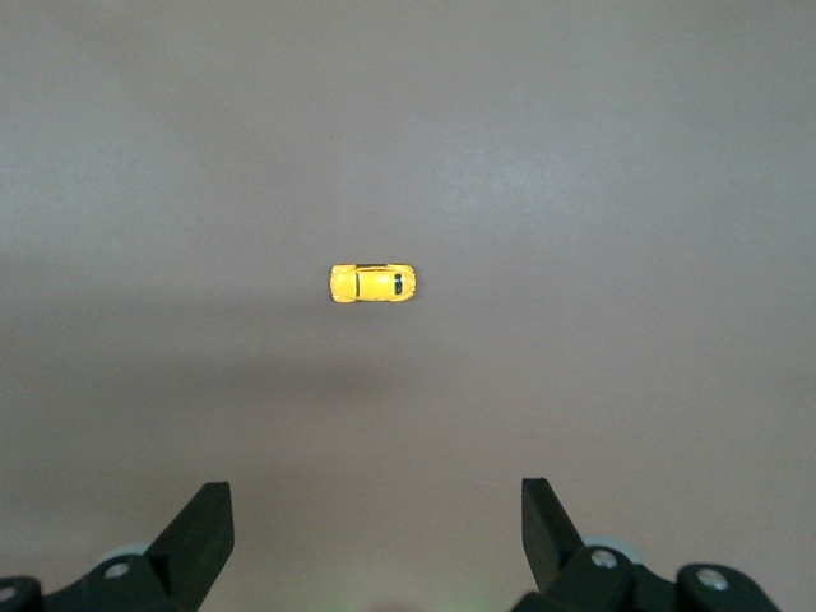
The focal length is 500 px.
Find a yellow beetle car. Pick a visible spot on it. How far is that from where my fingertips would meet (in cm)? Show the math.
Where the fingertips would meet: at (378, 487), depth ≈ 16.4 cm
Yellow beetle car: at (378, 281), depth ≈ 59.0 cm
Forward = object depth - fingertip depth = 59.0 - 16.4 = 42.6 cm
Right of the fingertips ≈ -2.9 cm
Down from the fingertips ≈ -9.2 cm
Distance = √(forward² + right² + down²) = √(42.6² + (-2.9)² + (-9.2)²) = 43.7 cm
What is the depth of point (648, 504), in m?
0.665
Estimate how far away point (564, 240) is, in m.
0.615
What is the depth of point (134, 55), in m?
0.591
